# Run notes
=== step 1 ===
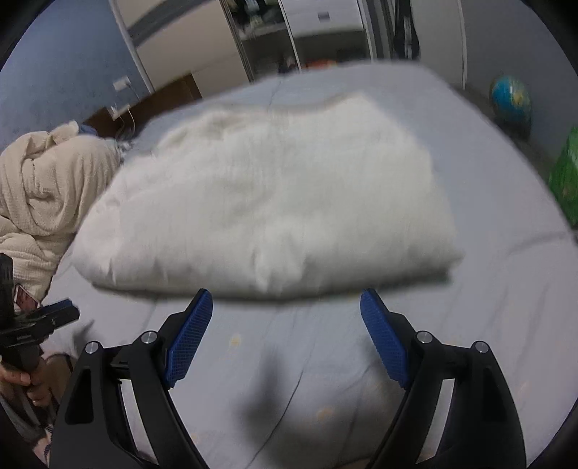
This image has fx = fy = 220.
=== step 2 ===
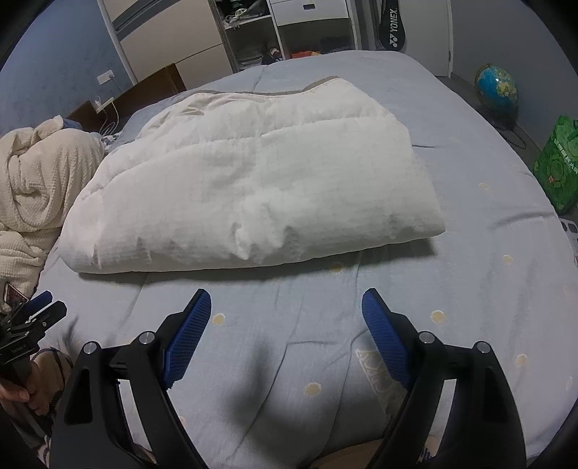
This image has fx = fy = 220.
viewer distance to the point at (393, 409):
11.9 centimetres
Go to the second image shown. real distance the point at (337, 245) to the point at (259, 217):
7.0 centimetres
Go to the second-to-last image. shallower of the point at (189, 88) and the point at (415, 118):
The point at (415, 118)
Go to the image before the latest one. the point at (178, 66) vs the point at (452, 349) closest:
The point at (452, 349)
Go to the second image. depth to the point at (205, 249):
19.4 centimetres
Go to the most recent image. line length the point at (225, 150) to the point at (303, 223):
10.4 centimetres
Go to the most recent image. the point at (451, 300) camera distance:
15.5 centimetres
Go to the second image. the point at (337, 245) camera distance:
18.5 centimetres
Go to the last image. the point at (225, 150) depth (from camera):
19.8 centimetres
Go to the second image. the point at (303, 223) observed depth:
18.3 centimetres
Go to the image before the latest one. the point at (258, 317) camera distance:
20.5 centimetres
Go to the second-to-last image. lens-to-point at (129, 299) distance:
26.5 centimetres
